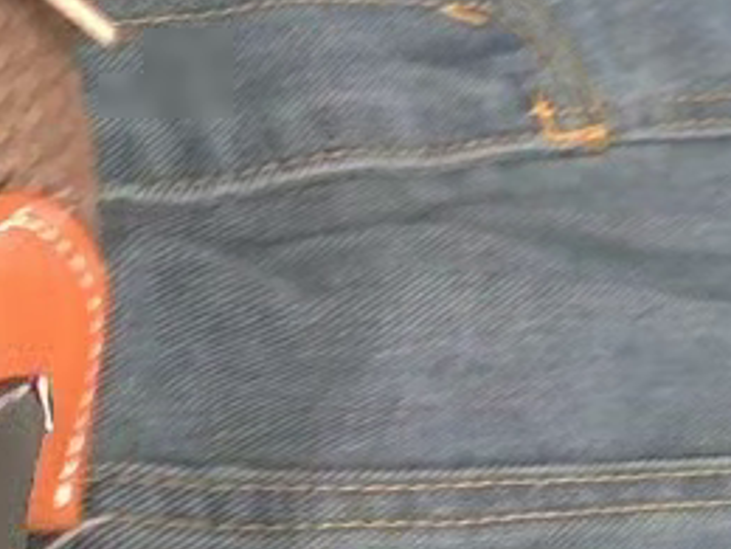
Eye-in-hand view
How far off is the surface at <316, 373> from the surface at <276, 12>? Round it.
~7 cm
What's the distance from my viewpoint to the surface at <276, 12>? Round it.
~20 cm
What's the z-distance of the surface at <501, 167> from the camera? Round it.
~21 cm
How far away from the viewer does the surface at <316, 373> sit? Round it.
~18 cm
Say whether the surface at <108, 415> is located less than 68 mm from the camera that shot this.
No
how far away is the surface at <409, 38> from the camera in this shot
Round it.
~22 cm
